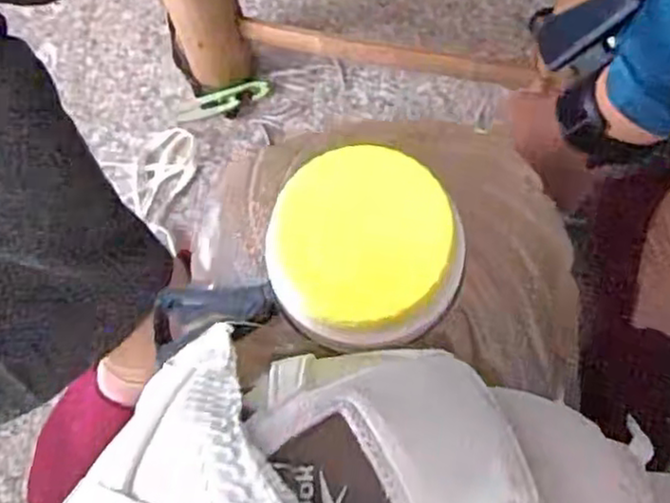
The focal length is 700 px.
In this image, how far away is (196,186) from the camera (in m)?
0.677

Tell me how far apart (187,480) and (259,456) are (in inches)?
0.62

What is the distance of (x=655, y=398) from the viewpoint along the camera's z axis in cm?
58.7

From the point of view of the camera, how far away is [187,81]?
27.95 inches

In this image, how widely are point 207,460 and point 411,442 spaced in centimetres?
4.4

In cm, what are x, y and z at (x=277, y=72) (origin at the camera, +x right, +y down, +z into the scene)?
(-5.8, -18.1, 71.0)

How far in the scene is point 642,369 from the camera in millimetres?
599

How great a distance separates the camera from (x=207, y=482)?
14.2cm

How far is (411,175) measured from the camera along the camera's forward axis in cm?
22.1

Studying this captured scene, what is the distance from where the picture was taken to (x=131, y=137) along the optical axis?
701mm

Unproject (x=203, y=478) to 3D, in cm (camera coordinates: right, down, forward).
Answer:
(-2.7, 4.6, 14.3)

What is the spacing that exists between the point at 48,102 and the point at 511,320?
0.924 feet

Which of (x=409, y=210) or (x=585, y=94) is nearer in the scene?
(x=409, y=210)

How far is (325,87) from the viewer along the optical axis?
2.313ft

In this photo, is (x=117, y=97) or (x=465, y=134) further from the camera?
(x=117, y=97)

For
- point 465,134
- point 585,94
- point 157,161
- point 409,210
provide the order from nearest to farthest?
point 409,210 → point 465,134 → point 585,94 → point 157,161

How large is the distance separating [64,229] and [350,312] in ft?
0.898

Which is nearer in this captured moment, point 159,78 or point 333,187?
point 333,187

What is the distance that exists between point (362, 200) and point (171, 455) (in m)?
0.100

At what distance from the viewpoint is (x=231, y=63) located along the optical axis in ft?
2.338

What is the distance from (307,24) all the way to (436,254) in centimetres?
58.2

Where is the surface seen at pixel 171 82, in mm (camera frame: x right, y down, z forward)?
(-168, -174, 719)

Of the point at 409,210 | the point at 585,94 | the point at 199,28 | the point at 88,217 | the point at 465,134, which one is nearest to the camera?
the point at 409,210
